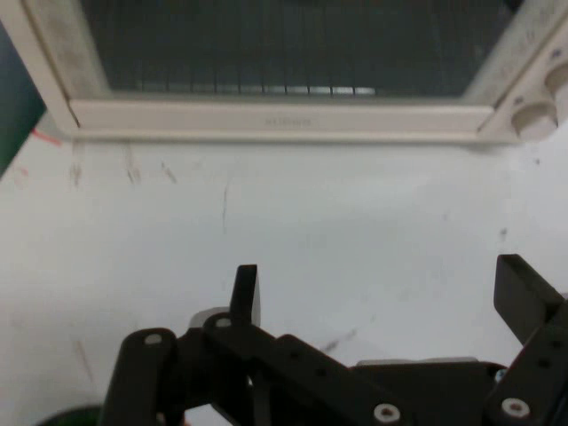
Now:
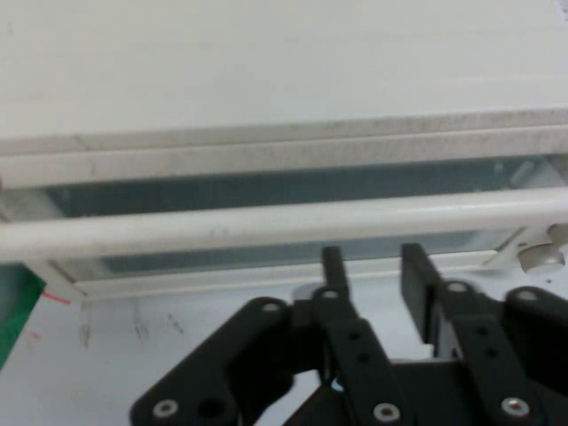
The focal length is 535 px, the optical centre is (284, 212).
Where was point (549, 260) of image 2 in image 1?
[543, 119]
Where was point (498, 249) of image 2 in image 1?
[494, 106]
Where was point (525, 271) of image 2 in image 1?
[518, 133]
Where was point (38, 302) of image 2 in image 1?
[28, 141]
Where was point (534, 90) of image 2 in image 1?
out of view
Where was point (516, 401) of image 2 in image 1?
on the gripper
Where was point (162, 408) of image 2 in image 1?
on the gripper
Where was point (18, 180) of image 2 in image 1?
out of view
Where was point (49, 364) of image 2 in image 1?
[37, 198]
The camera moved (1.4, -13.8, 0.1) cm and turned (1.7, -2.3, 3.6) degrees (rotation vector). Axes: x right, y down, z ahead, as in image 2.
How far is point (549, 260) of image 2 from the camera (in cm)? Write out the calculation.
Match in image 1: (543, 119)
Lens distortion: small
Without the rotation = (543, 119) rotated by (-1.7, 2.3, -3.6) degrees = (563, 117)
Shift in y = 117 - 260 = -143 px
Pixels from centre = 117 - 212 = -95 px
Depth = (focal length × move down - pixels from centre × move ahead) / shift = (535 × (-13.8) - (-95) × 0.1) / (-143) = (-7383 - (-9.5)) / (-143) = -7373.5 / (-143) = 51.6 cm
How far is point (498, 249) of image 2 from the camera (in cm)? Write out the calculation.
Match in image 1: (494, 106)
Lens distortion: small
Without the rotation = (494, 106) rotated by (-1.7, 2.3, -3.6) degrees = (511, 107)
Shift in y = 107 - 249 = -142 px
Pixels from centre = 107 - 212 = -105 px
Depth = (focal length × move down - pixels from centre × move ahead) / shift = (535 × (-13.8) - (-105) × 0.1) / (-142) = (-7383 - (-10.5)) / (-142) = -7372.5 / (-142) = 51.9 cm
